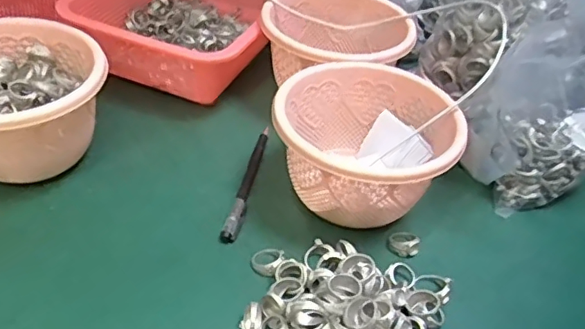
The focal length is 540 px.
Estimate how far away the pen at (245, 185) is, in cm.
48.4
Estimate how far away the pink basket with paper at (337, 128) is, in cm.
45.3
